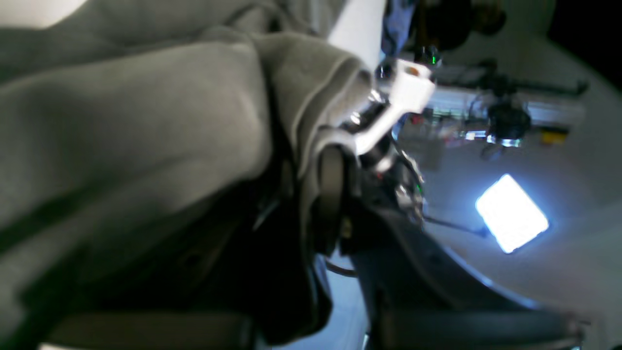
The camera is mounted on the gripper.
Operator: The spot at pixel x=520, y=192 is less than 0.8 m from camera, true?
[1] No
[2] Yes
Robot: [1] No
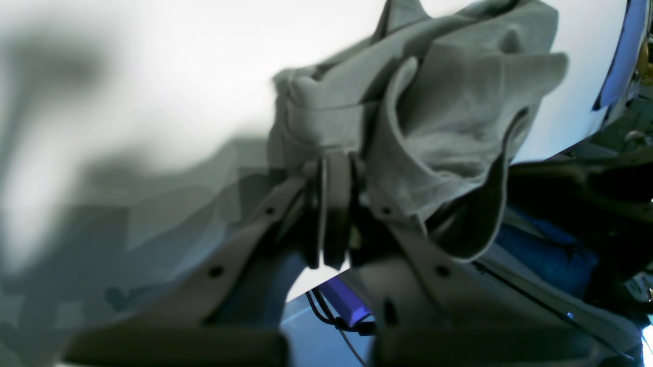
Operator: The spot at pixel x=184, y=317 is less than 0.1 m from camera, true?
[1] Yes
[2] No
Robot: [1] Yes
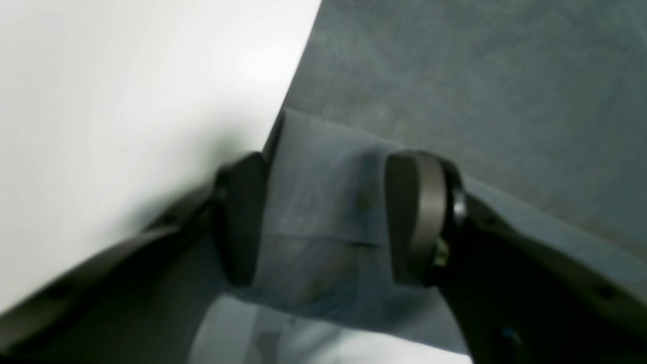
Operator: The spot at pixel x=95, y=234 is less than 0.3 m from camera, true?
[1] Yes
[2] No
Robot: [1] Yes
